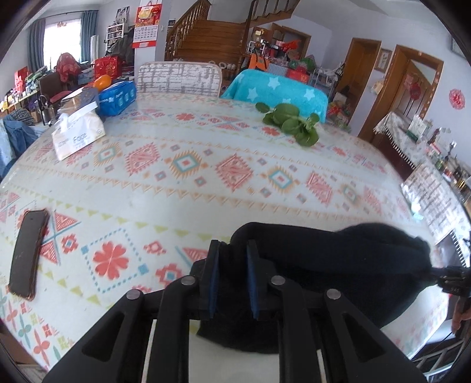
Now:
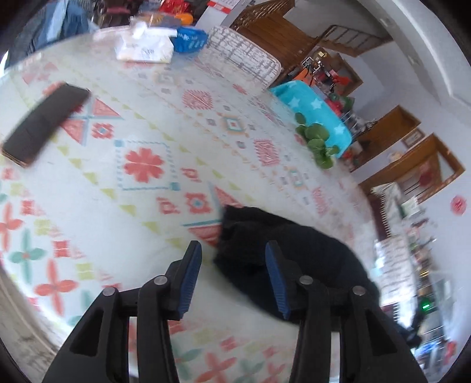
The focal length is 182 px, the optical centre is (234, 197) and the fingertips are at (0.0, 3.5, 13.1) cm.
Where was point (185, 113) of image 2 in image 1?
[132, 182]
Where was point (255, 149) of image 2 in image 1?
[218, 176]
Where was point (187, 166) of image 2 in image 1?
[149, 242]
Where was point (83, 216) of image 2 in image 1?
[84, 325]
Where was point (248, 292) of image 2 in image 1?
[257, 349]
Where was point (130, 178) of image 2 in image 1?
[104, 278]
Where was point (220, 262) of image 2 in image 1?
[215, 335]
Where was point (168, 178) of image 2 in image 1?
[136, 264]
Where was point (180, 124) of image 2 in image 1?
[130, 198]
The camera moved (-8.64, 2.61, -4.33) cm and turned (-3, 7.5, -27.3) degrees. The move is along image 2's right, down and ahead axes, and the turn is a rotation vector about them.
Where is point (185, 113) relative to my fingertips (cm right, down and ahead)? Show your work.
In image 1: (132, 182)
Lens distortion: too large to triangulate
Depth by eye: about 29.4 cm
Right of the camera: about -8.8 cm
Down from the camera: about -15.2 cm
From the fingertips = (right, down, depth) - fingertips = (-8.8, -15.2, 29.4) - (0.0, 3.5, 13.1) = (-8.8, -18.7, 16.3) cm
Between the fingers? no
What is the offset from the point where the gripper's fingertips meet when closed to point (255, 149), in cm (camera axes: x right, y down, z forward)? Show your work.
In image 1: (218, 176)
Lens distortion: small
With the camera's turn undone = (218, 176) rotated by (3, -7.5, 27.3) degrees = (208, 155)
Parallax in x = 208 - 255 = -47 px
Pixels from centre = 208 - 234 = -26 px
Depth = (focal length * move right - pixels from centre * move ahead) / parallax = (182 * (-8.64) - (-26) * (-4.33)) / (-47) = (-1572.48 - 112.58) / (-47) = -1685.06 / (-47) = 35.9 cm
Right of the camera: about 4.2 cm
Down from the camera: about -9.8 cm
From the fingertips = (right, down, depth) - fingertips = (4.2, -9.8, 35.9) - (0.0, 3.5, 13.1) = (4.2, -13.3, 22.8) cm
Between the fingers? no
